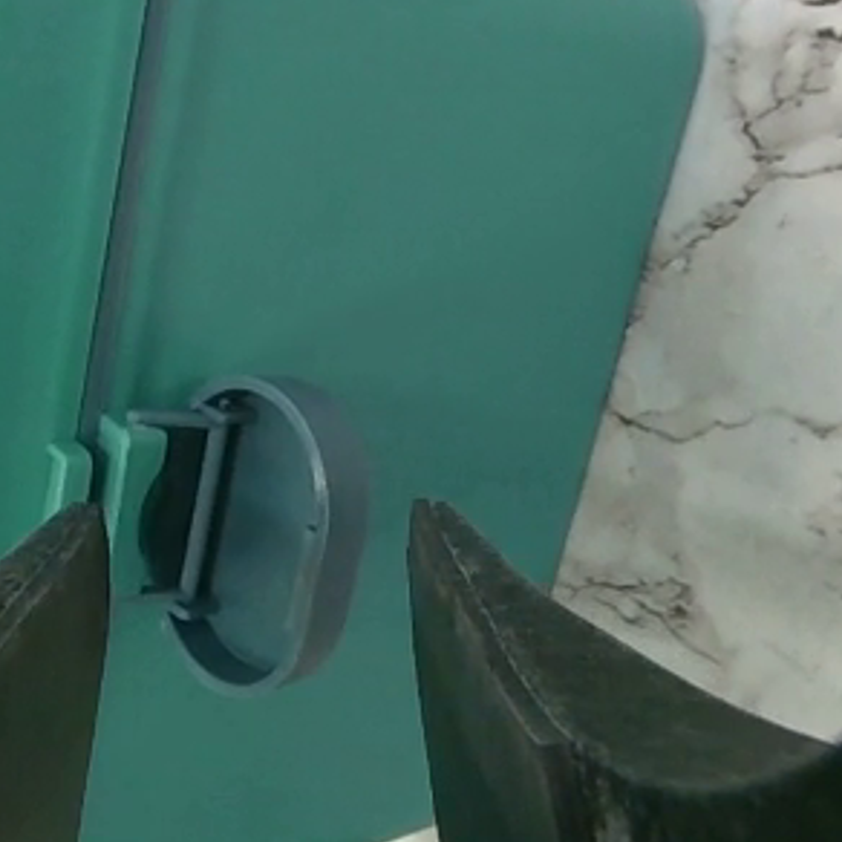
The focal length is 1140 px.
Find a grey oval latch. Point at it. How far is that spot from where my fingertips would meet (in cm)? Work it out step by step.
Where the fingertips would meet: at (255, 530), depth ≈ 14.9 cm
Grey oval latch: at (258, 503), depth ≈ 17.0 cm
Forward = object depth − fingertip depth = 17.0 − 14.9 = 2.1 cm
Right of the fingertips ≈ 0.0 cm
Down from the fingertips ≈ -0.1 cm
Distance = √(forward² + right² + down²) = √(2.1² + 0.0² + (-0.1)²) = 2.1 cm
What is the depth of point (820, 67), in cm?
20.9
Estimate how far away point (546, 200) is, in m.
0.21
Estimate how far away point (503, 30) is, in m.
0.19
